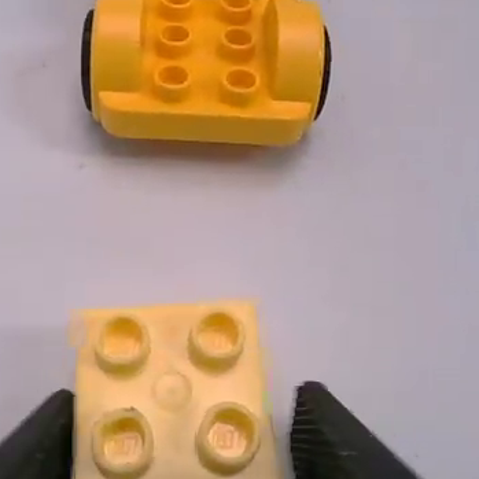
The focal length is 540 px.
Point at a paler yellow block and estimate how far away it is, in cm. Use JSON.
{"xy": [176, 465], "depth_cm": 8.1}
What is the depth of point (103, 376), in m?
0.088
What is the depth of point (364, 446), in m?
0.069
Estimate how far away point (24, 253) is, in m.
0.125
